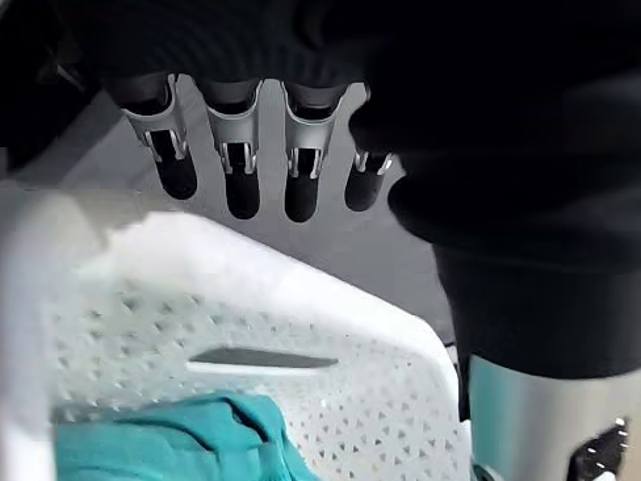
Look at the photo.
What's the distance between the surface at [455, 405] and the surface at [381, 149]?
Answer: 19.0 centimetres
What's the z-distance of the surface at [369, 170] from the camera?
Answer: 14.7 centimetres
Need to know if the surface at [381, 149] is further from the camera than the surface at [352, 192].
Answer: no
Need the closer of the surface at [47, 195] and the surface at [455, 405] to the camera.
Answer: the surface at [47, 195]
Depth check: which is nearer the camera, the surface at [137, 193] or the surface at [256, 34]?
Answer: the surface at [256, 34]
